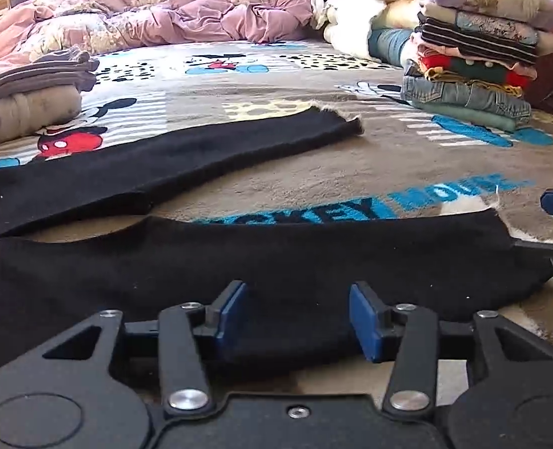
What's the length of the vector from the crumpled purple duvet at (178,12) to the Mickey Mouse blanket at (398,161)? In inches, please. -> approx. 56.2 inches
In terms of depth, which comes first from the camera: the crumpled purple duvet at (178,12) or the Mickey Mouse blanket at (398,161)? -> the Mickey Mouse blanket
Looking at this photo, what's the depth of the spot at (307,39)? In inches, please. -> approx. 57.7 inches
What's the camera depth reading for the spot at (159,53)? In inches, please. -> approx. 44.0 inches
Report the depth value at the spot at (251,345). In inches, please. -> approx. 6.9 inches
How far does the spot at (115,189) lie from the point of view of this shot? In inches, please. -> approx. 10.8 inches
